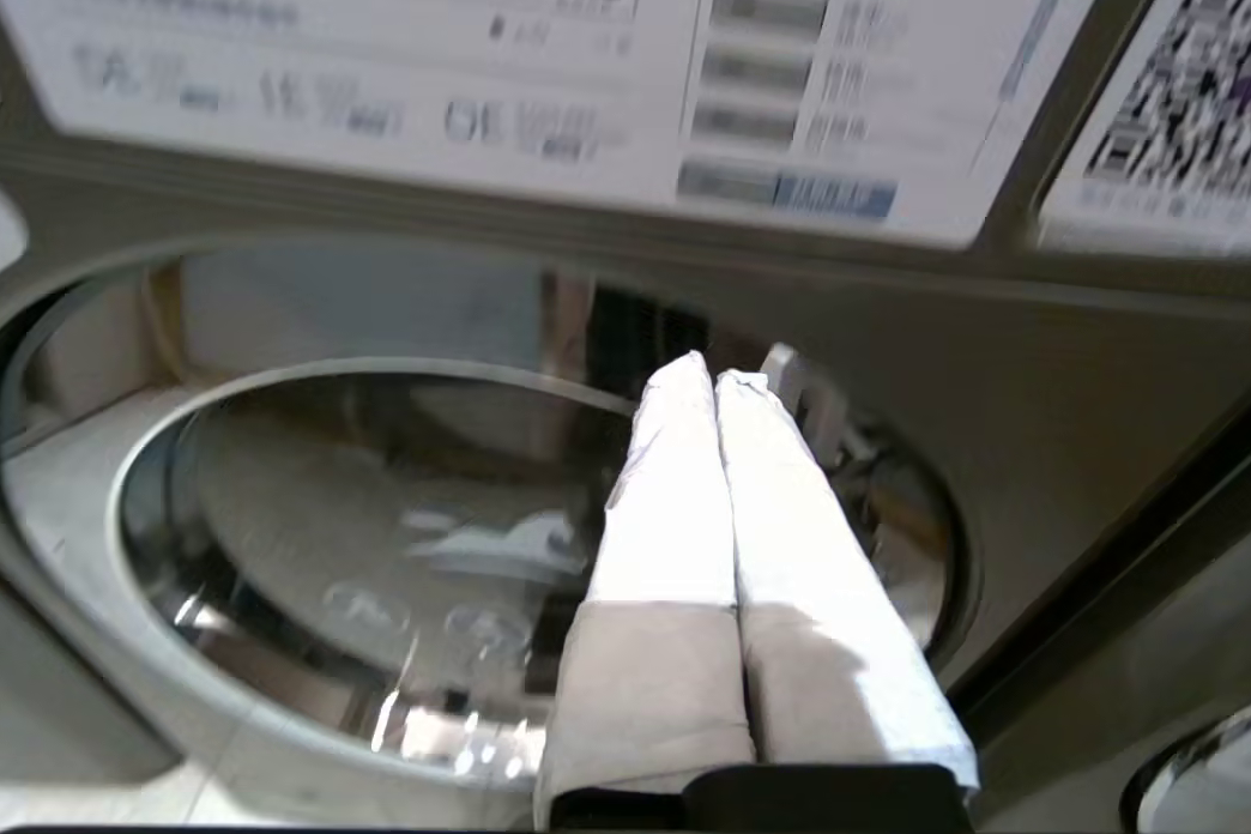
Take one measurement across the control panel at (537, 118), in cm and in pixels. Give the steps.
Physical span ≈ 30.0 cm
Opposite edges: (49, 118), (1029, 118)
Span in pixels = 1029 - 49 = 980 px
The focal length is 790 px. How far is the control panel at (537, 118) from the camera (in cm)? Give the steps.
Distance from the camera = focal length · physical span / span in pixels = 790 · 30.0 / 980 = 24.2 cm
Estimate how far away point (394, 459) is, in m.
0.393
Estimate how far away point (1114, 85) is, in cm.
22.2
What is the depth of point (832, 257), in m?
0.270
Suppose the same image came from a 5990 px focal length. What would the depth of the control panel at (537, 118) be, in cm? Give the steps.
Distance from the camera = focal length · physical span / span in pixels = 5990 · 30.0 / 980 = 183.4 cm
